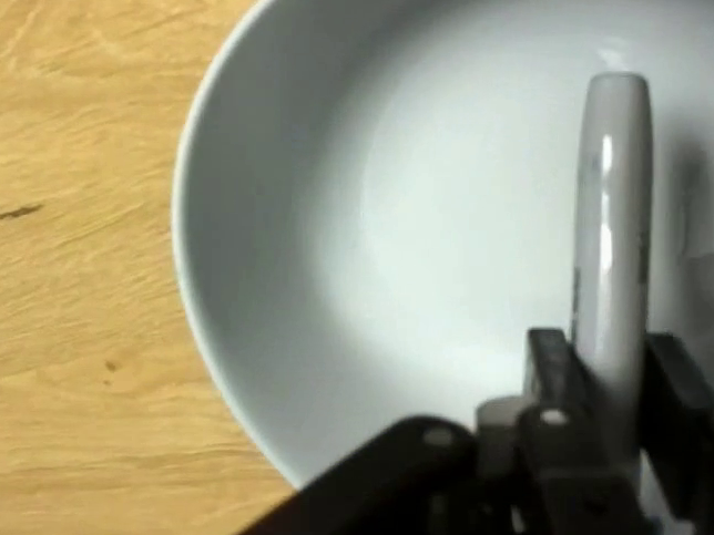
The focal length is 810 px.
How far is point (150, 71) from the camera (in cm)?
25.0
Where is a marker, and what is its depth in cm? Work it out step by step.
Position in the image: (613, 189)
Edges: (606, 394), (618, 74)
Size in the image = √((618 - 606)² + (394 - 74)²) = 320 px
Actual size ≈ 6.1 cm
Distance = focal length · actual size / size in the image = 810 · 6.1 / 320 = 15.4 cm
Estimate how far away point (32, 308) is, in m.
0.320
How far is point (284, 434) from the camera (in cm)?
21.8
